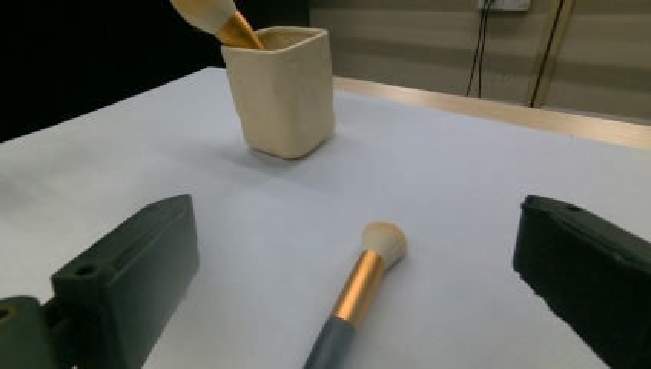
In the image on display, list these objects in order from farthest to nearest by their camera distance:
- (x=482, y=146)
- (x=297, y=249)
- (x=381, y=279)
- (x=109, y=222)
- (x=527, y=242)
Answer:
(x=482, y=146) → (x=109, y=222) → (x=297, y=249) → (x=381, y=279) → (x=527, y=242)

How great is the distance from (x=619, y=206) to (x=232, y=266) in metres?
0.283

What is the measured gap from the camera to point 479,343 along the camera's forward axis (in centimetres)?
17.3

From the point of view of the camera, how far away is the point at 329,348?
6.46 inches

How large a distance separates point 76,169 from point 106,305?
0.386 m

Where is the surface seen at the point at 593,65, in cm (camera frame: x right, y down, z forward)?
(92.6, -41.1, 113.7)

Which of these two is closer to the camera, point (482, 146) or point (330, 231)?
point (330, 231)

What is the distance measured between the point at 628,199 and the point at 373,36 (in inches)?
55.67

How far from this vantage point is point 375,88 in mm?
524

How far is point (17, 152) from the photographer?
1.341ft

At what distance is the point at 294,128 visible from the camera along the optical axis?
311 mm

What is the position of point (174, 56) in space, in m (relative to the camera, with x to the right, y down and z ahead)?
(-0.412, -0.354, 0.909)

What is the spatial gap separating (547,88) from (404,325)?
1.398 meters

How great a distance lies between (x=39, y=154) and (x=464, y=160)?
48.5 centimetres

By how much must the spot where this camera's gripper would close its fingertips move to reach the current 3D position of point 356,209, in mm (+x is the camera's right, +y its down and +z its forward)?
(17, 12, 154)

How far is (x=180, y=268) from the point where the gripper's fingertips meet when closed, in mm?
56

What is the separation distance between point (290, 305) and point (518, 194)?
0.196 metres

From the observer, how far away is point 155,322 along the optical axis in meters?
0.070

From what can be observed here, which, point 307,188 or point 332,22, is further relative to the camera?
point 332,22

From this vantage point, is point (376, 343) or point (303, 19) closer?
point (376, 343)

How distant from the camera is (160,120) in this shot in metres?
0.452

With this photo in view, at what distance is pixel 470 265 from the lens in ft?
0.700

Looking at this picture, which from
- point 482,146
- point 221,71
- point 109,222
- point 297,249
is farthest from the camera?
point 221,71

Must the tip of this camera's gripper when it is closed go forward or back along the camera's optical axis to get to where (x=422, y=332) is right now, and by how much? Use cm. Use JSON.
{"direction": "forward", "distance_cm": 6.8}

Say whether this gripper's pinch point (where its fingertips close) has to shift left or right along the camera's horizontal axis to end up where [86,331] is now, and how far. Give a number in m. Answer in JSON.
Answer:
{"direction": "left", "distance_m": 0.049}

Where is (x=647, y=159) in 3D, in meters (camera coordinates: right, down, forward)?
(0.277, -0.022, 0.284)

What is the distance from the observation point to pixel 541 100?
1279 millimetres
